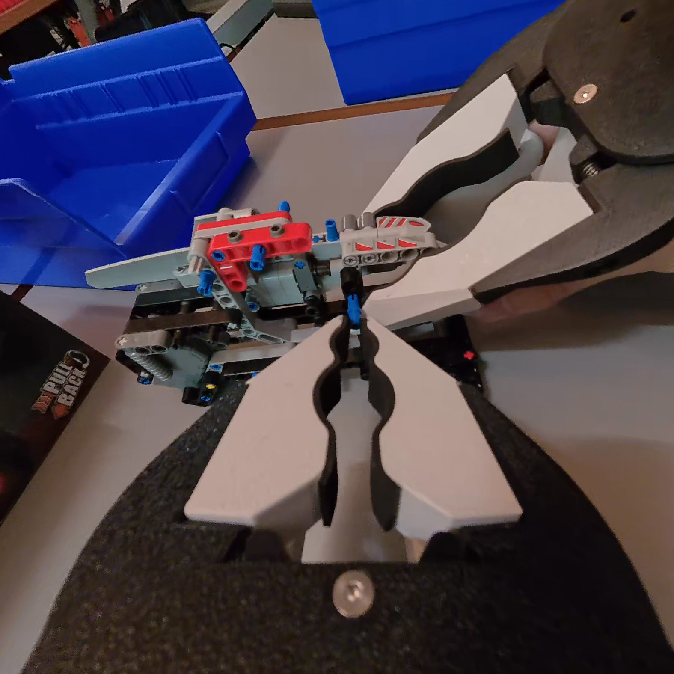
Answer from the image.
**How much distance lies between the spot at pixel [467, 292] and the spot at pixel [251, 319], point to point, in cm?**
Just about 9.1cm.

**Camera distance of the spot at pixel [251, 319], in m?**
Maybe 0.156m.

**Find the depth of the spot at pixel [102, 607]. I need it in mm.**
It's about 52mm away.

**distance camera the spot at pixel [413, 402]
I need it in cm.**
The depth is 8.9cm.

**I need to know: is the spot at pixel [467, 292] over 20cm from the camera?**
Nope

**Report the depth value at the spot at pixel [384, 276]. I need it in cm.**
Approximately 22.8cm.

